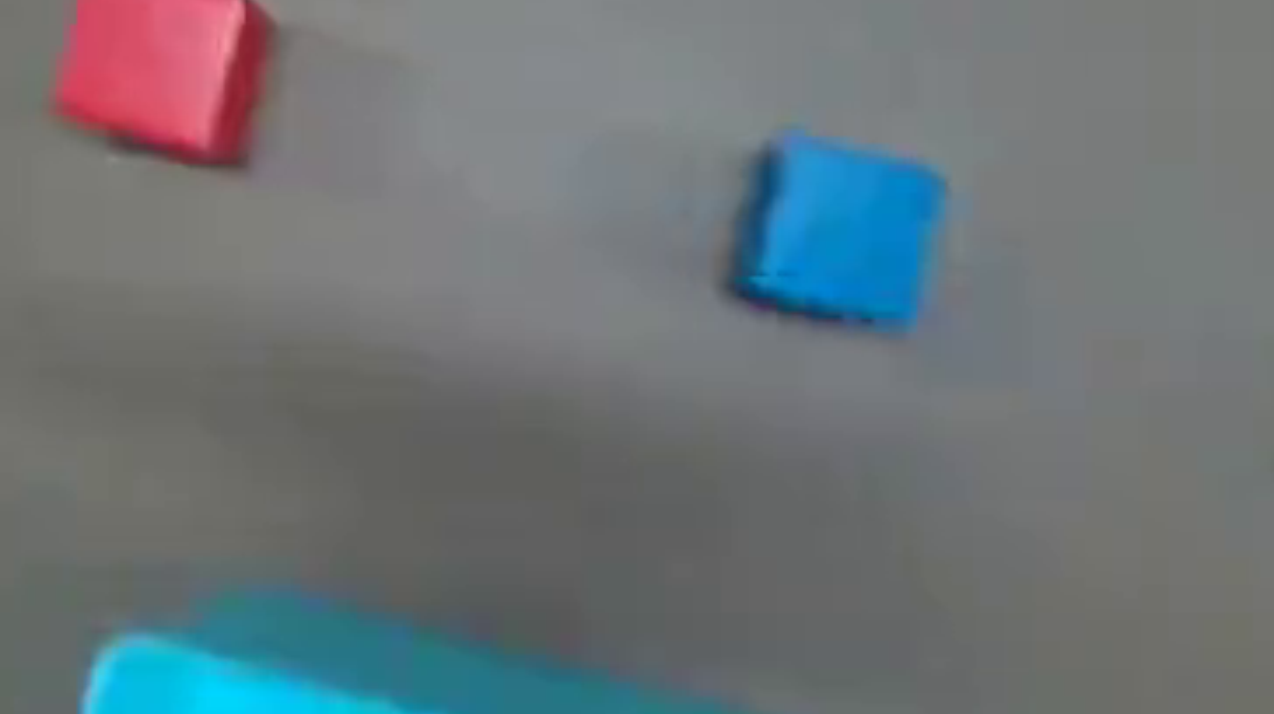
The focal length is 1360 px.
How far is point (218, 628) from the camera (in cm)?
40.5
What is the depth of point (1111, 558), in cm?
46.6
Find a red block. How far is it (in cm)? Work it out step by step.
Position in the image: (162, 57)
Endpoints: (69, 37), (256, 83)
Size in pixels = sqrt((256 - 69)^2 + (83 - 37)^2) = 193 px
Real size: about 5.6 cm
Distance = focal length * real size / size in pixels = 1360 * 5.6 / 193 = 39.5 cm
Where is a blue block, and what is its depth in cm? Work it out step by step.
Position in the image: (841, 229)
Endpoints: (819, 313), (860, 150)
Size in pixels = sqrt((860 - 819)^2 + (313 - 150)^2) = 168 px
Real size: about 5.0 cm
Distance = focal length * real size / size in pixels = 1360 * 5.0 / 168 = 40.5 cm
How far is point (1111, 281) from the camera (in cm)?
45.5
